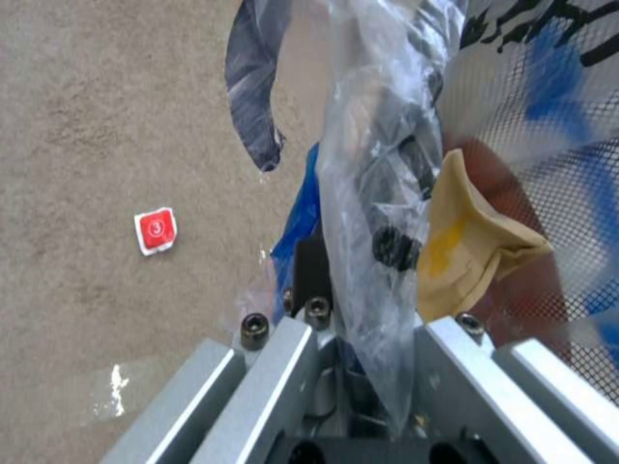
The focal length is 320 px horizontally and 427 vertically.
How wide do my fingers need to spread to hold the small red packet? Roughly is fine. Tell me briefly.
Around 50 millimeters across.
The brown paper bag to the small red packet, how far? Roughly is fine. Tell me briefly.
That's roughly 370 millimeters.
